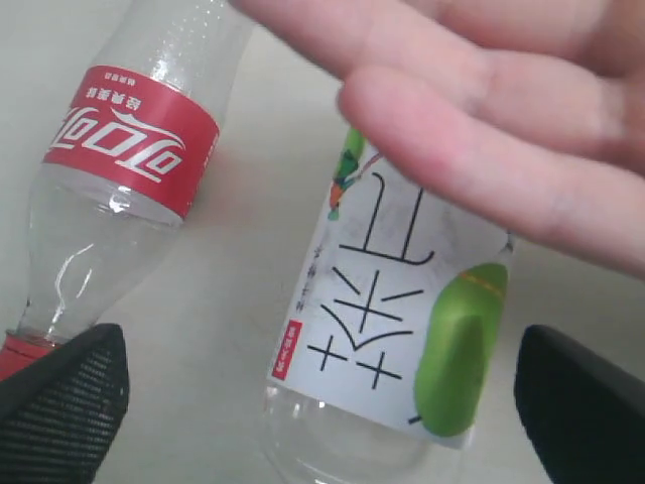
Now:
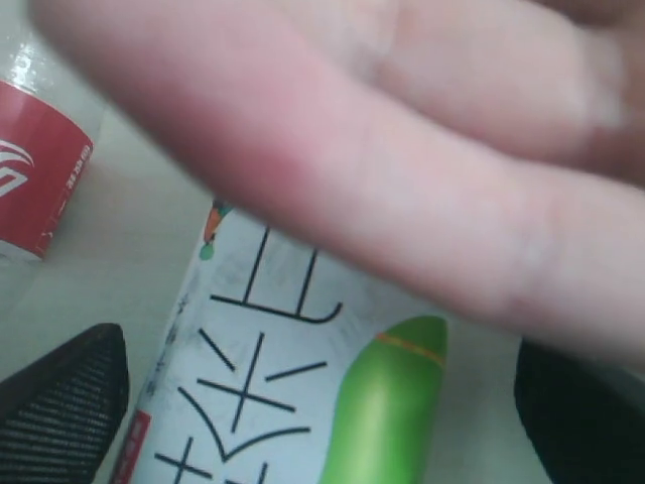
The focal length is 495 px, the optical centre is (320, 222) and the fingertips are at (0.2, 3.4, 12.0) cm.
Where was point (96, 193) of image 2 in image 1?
[220, 173]
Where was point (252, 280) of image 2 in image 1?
[369, 235]
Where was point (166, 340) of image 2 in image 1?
[308, 275]
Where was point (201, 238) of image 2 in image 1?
[326, 206]
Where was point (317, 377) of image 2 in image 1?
[416, 300]
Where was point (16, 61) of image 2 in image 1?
[153, 63]
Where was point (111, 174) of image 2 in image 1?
[233, 158]
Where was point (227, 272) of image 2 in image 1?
[350, 229]
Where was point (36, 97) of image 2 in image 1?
[183, 94]
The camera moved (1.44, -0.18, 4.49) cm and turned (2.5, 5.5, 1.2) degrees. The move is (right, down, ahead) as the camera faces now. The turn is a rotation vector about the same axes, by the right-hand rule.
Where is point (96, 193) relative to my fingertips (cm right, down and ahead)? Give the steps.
Same point in image 1: (220, 173)
Lens distortion: small
Corrected for the turn = (220, 173) rotated by (-2.5, -5.5, -1.2) degrees = (169, 196)
Parallax in x = 169 - 96 = 73 px
Pixels from centre = 169 - 320 = -151 px
Depth = (focal length × move right - pixels from centre × move ahead) / parallax = (495 × 1.44 - (-151) × 4.49) / 73 = (712.8 - (-677.99)) / 73 = 1390.79 / 73 = 19.1 cm
Right of the camera = (x - centre x) × depth / focal length = (96 - 320) × 19.1 / 495 = -8.6 cm
Down from the camera = (y - centre y) × depth / focal length = (193 - 222) × 19.1 / 495 = -1.1 cm
Offset = (right, down, depth) - fingertips = (-8.6, -1.1, 19.1) - (0.2, 3.4, 12.0) = (-8.8, -4.5, 7.1) cm
Between the fingers? no
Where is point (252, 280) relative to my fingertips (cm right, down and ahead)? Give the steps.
Same point in image 1: (369, 235)
Lens distortion: small
Corrected for the turn = (369, 235) rotated by (-2.5, -5.5, -1.2) degrees = (322, 256)
Parallax in x = 322 - 252 = 70 px
Pixels from centre = 322 - 320 = 2 px
Depth = (focal length × move right - pixels from centre × move ahead) / parallax = (495 × 1.44 - 2 × 4.49) / 70 = (712.8 - 8.98) / 70 = 703.82 / 70 = 10.1 cm
Right of the camera = (x - centre x) × depth / focal length = (252 - 320) × 10.1 / 495 = -1.4 cm
Down from the camera = (y - centre y) × depth / focal length = (280 - 222) × 10.1 / 495 = 1.2 cm
Offset = (right, down, depth) - fingertips = (-1.4, 1.2, 10.1) - (0.2, 3.4, 12.0) = (-1.6, -2.2, -1.9) cm
Between the fingers? no
